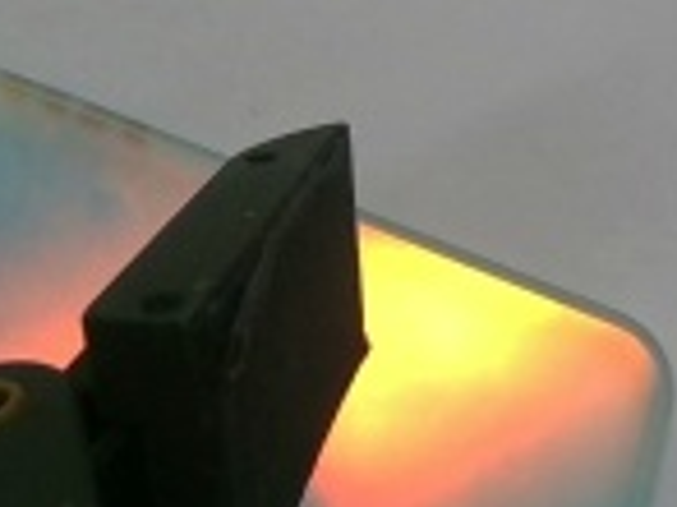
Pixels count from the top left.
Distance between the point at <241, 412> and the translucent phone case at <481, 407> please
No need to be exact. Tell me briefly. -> Estimated: 90 mm.
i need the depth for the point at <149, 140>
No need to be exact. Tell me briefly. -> Somewhere near 177 mm.
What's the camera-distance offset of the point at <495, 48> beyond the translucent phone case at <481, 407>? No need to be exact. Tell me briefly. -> Something like 27 mm.
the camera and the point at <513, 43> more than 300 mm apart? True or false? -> false
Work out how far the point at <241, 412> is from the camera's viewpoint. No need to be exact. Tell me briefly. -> Roughly 77 mm.
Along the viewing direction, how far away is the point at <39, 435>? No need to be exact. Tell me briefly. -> Looks like 71 mm.
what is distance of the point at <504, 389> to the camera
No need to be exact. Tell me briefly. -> That's 162 mm.
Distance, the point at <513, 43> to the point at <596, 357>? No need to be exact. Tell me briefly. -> ~63 mm
